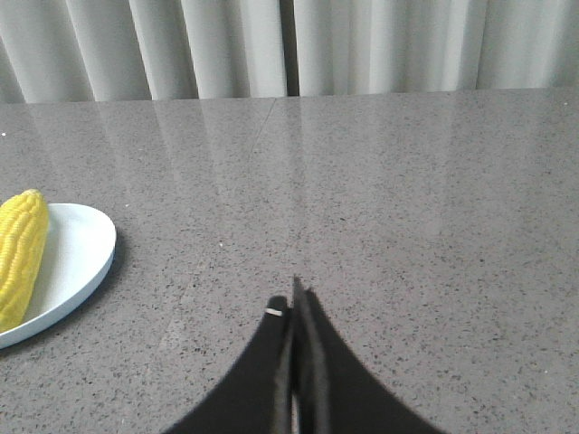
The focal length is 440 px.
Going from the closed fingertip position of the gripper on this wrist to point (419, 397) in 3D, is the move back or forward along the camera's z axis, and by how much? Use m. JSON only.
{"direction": "forward", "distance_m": 0.148}

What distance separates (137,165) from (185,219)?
15.8 cm

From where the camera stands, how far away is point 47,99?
816 millimetres

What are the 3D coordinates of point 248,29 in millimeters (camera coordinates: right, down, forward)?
(-60, -280, 707)

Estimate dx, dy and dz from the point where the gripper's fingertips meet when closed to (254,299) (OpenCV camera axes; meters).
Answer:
(-0.028, 0.040, 0.227)

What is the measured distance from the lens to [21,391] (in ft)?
0.948

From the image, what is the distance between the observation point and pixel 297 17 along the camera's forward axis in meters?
0.683

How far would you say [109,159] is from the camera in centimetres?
58.6

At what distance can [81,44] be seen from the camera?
0.736 m

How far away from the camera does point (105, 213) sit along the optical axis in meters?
0.470

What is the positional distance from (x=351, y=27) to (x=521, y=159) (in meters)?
0.335

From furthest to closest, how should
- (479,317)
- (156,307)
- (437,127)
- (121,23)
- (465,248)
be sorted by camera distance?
(121,23), (437,127), (465,248), (156,307), (479,317)

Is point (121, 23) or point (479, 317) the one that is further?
point (121, 23)

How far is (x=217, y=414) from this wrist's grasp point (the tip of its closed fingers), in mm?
52

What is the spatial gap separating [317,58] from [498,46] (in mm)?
274

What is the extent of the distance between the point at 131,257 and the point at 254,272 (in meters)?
0.118

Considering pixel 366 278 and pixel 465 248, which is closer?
pixel 366 278

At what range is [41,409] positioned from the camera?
27.7cm

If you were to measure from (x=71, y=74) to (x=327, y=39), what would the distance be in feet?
1.510

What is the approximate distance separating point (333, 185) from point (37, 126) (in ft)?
1.685

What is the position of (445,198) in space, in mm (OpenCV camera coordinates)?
(158, -8, 444)

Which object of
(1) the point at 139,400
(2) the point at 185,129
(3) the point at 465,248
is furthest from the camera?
(2) the point at 185,129

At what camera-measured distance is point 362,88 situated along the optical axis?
732 millimetres

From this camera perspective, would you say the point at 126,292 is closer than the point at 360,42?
Yes

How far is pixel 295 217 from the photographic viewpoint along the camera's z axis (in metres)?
0.436

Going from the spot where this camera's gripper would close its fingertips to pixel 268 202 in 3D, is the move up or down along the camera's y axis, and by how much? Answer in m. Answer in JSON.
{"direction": "up", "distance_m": 0.036}

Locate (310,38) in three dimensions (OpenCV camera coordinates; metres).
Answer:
(0.037, -0.261, 0.695)
